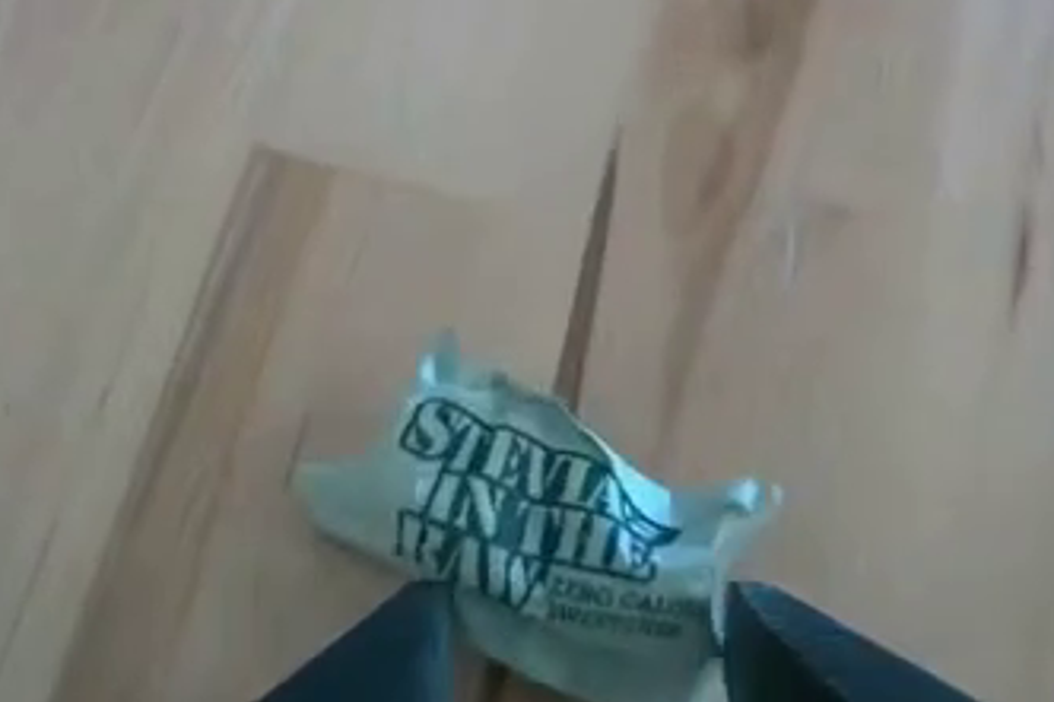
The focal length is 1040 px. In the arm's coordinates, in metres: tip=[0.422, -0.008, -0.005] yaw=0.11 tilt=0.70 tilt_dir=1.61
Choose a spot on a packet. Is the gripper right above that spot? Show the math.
Packet: pixel (598, 643)
Going straight down, the gripper lands at: (611, 640)
Gap right in the picture ≈ -0.002 m
Gap up in the picture ≈ -0.001 m
Picture right, in the arm's axes = (cos(yaw), sin(yaw)) = (cos(0.11), sin(0.11)) = (0.994, 0.110)
Picture up, in the arm's axes = (-sin(yaw), cos(yaw)) = (-0.110, 0.994)
Move = gap right · picture right + gap up · picture up = -0.002 · (0.994, 0.110) + (-0.001) · (-0.110, 0.994) = (-0.002, -0.001) m
New position = tip + move = (0.422, -0.008) + (-0.002, -0.001) = (0.420, -0.009) m
Length of the move = √((-0.002)² + (-0.001)²) = 0.002 m
Lined up (within 0.02 m)? 0.002 < 0.02, so yes
